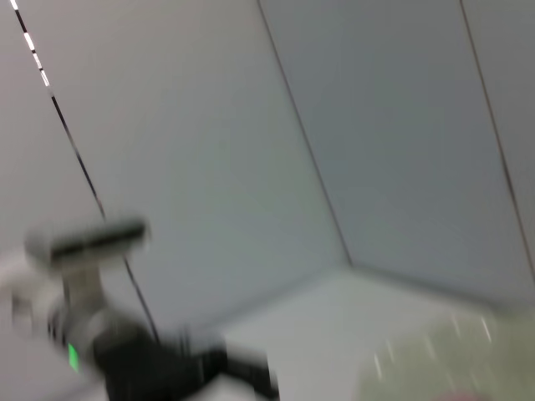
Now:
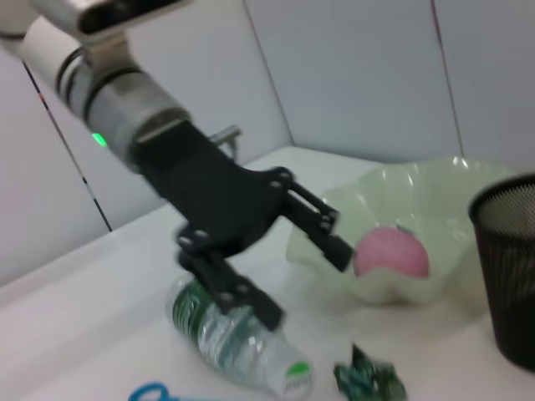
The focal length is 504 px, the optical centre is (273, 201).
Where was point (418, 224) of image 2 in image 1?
out of view
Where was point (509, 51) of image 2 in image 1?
out of view
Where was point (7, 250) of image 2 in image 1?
[66, 387]
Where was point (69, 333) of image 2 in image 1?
out of view
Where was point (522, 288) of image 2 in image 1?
out of view
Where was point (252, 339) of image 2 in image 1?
out of view
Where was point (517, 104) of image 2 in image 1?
out of view
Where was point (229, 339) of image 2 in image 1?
out of view
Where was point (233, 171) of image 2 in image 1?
moved
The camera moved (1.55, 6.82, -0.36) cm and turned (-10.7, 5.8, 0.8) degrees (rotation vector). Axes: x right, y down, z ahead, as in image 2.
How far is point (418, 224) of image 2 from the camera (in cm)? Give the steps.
Same point in image 1: out of view, so can't triangulate
Estimated depth ~ 52.8 cm
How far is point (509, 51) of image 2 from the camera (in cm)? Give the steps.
Same point in image 1: out of view, so can't triangulate
Estimated depth ~ 49.1 cm
